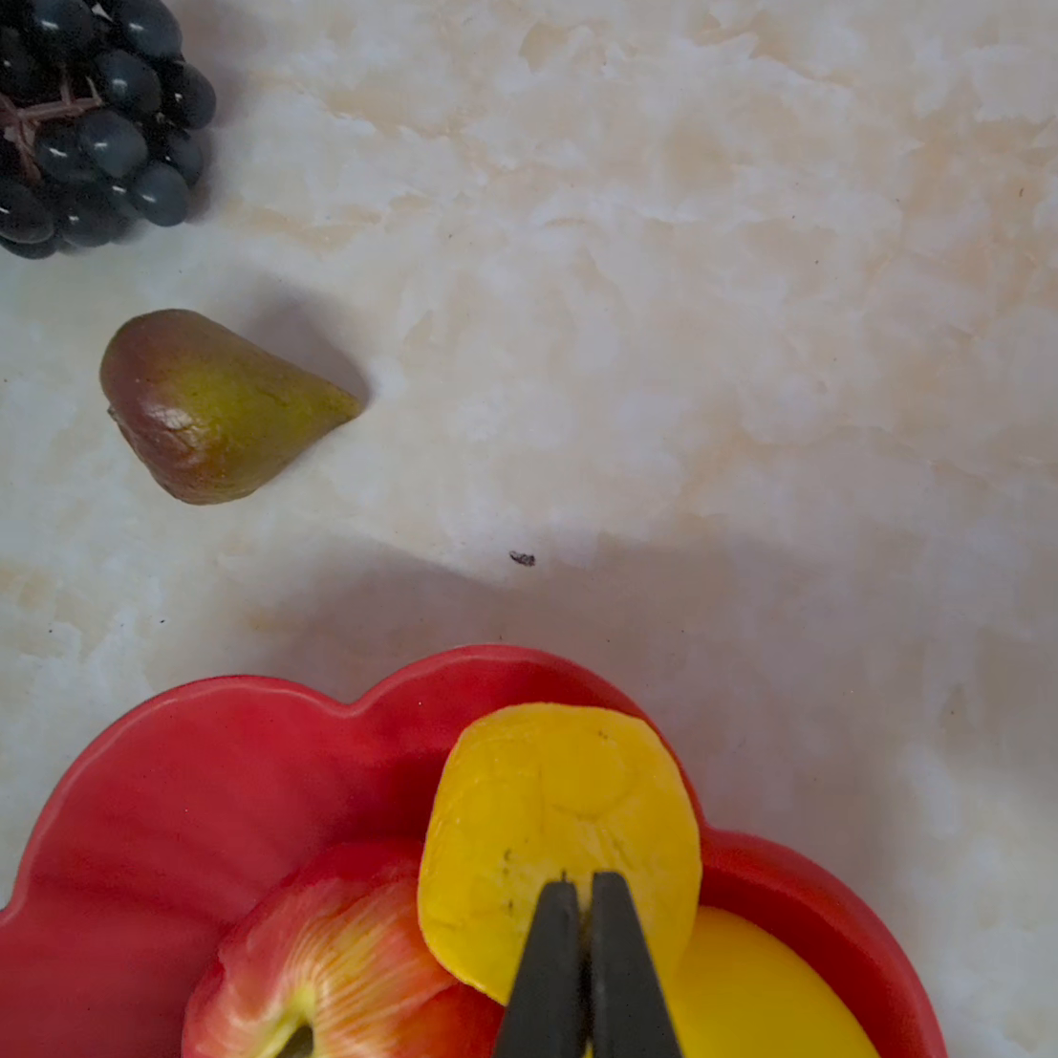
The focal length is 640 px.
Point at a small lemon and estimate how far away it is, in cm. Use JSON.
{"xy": [555, 826], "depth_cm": 11.1}
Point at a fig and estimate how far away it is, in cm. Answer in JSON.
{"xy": [220, 406], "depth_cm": 17.6}
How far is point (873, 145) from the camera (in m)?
0.23
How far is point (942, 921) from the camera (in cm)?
18.7
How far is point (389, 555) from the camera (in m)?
0.21
